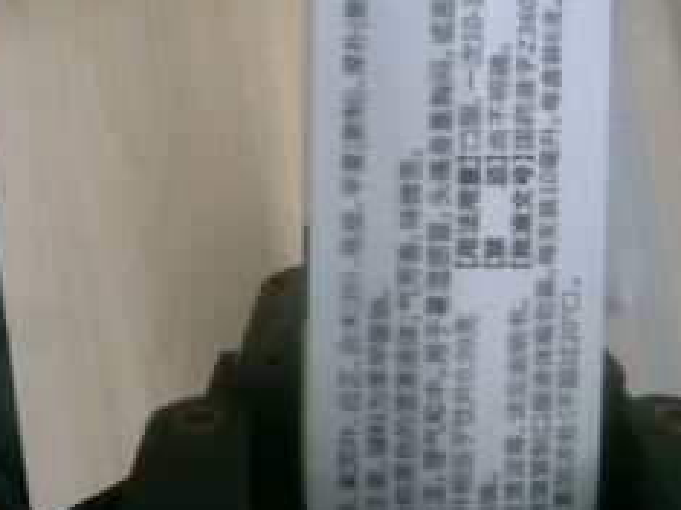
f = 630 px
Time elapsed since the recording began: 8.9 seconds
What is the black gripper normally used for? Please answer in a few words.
Grasping and holding objects
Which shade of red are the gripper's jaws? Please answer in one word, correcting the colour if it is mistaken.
Black
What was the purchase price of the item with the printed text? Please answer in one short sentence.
The photo does not show what the item cost.
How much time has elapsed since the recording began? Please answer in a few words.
8.9 seconds
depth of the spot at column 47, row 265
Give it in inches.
Roughly 10.1 in.
